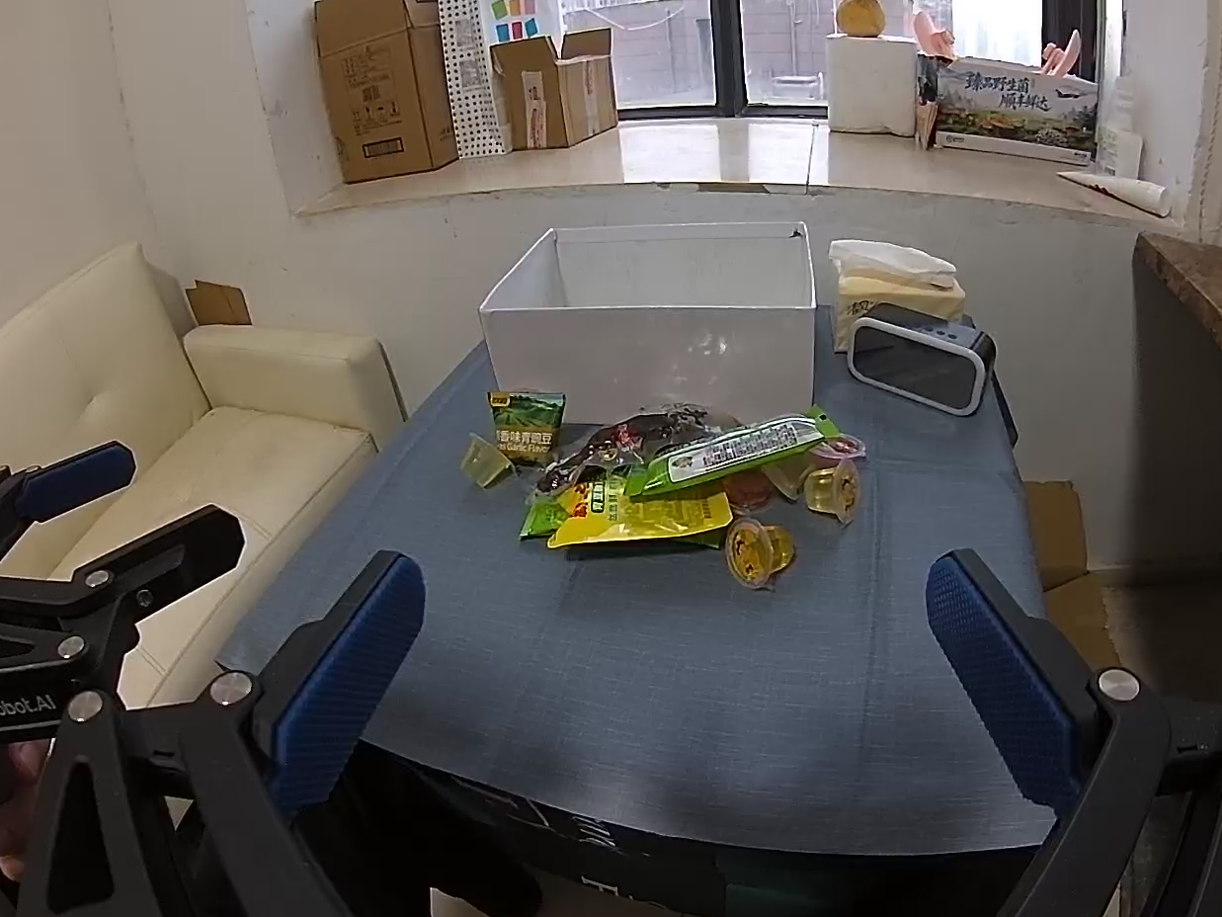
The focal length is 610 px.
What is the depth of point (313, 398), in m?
1.030
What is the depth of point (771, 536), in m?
0.395
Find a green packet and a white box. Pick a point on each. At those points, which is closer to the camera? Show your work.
Green packet: at (721, 455), depth ≈ 40.8 cm
White box: at (622, 320), depth ≈ 48.6 cm
Compare the depths: 40.8 < 48.6
Closer: green packet
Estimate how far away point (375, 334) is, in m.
1.036
